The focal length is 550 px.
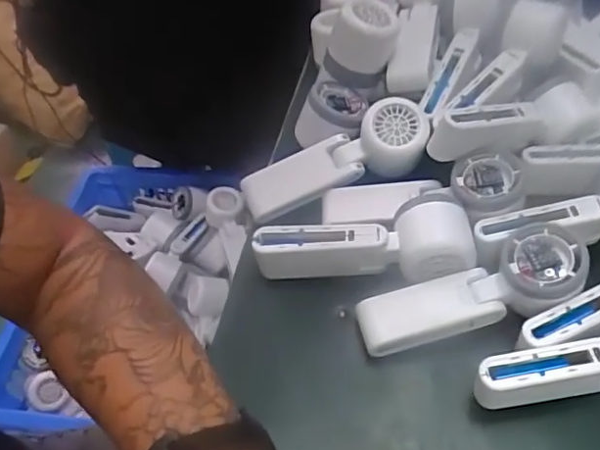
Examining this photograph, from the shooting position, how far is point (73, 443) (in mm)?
530

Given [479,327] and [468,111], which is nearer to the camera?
[479,327]

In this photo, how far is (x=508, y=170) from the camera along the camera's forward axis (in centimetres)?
42.5

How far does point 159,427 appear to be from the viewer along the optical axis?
272mm

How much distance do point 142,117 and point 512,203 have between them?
2.335 ft

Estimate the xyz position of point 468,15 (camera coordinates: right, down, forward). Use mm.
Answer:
(163, -202, 524)

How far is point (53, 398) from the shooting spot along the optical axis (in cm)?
80.2

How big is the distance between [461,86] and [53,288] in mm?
352

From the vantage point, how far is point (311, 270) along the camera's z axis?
0.43 meters

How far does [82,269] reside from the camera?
34.1 cm

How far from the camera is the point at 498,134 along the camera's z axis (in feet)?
1.43

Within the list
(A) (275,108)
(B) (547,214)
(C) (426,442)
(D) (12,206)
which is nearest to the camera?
(D) (12,206)

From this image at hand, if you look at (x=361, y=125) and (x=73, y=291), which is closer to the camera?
(x=73, y=291)

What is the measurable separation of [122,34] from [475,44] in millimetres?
544

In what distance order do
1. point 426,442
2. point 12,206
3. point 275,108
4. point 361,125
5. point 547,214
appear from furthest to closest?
point 275,108, point 361,125, point 547,214, point 426,442, point 12,206

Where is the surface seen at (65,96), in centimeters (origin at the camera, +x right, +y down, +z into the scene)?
(-55.6, -30.5, 134.9)

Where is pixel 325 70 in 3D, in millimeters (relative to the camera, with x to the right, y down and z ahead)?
(24, -140, 498)

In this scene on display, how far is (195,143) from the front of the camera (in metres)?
0.95

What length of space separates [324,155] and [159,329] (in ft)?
0.71

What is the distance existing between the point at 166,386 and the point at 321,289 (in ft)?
0.56

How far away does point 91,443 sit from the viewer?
53.6 cm

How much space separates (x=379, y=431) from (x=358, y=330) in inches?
2.90

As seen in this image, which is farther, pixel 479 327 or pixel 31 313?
pixel 479 327
